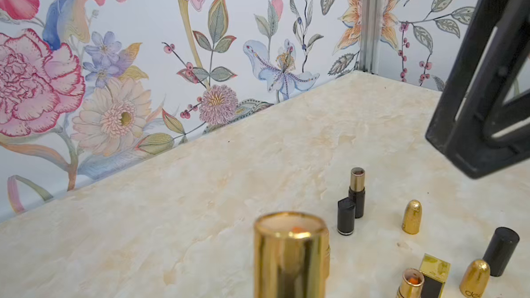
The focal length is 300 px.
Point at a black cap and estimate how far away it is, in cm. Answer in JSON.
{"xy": [346, 204], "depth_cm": 35.5}
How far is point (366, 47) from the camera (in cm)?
85.2
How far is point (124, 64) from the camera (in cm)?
49.6
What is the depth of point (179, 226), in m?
0.400
